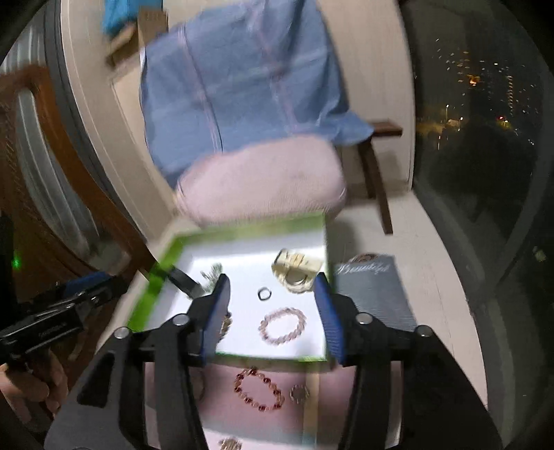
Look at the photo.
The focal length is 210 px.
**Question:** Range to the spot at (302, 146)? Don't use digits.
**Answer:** twenty-one inches

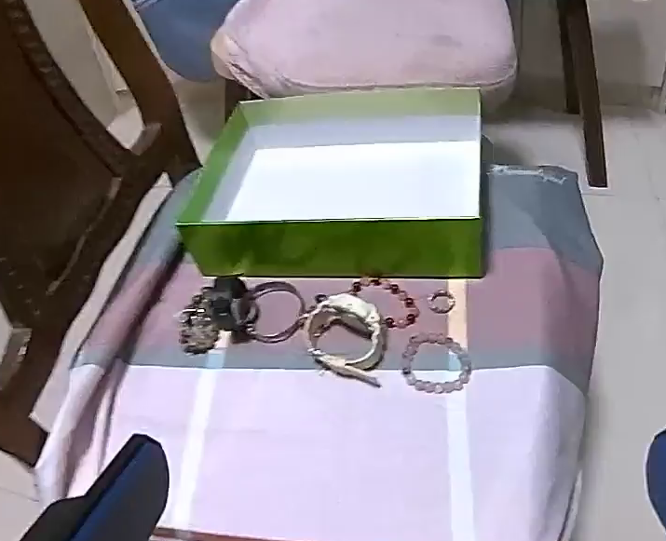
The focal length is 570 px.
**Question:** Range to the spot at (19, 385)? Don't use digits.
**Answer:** sixteen inches

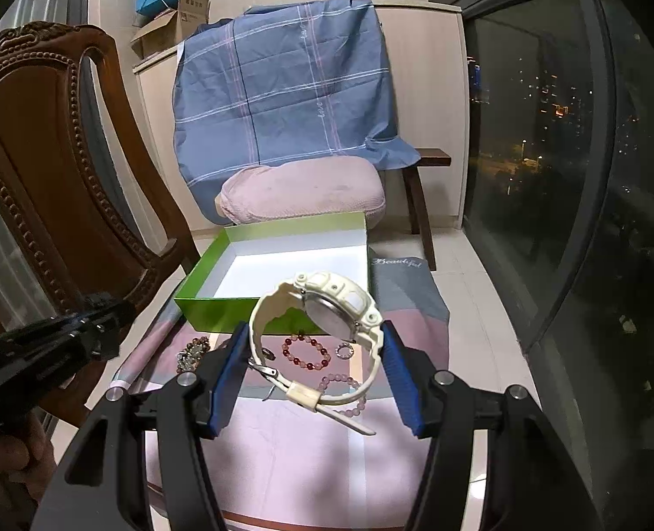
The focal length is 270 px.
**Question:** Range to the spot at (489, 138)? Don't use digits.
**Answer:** thirty-four inches

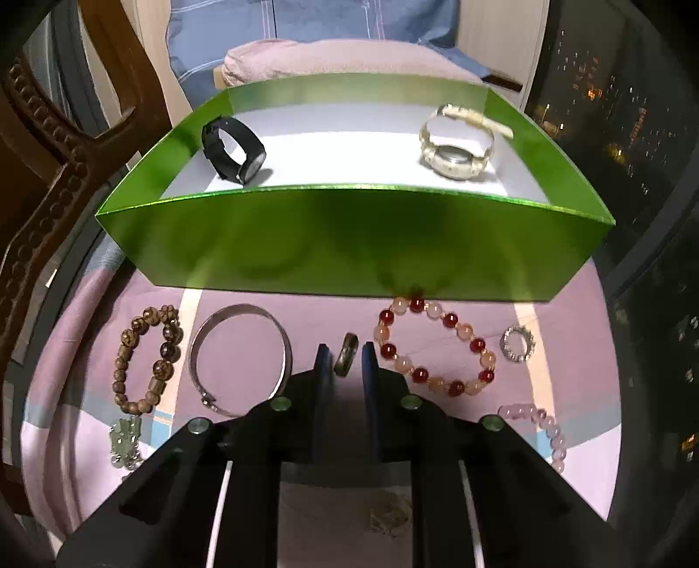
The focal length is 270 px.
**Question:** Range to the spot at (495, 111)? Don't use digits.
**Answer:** seven inches

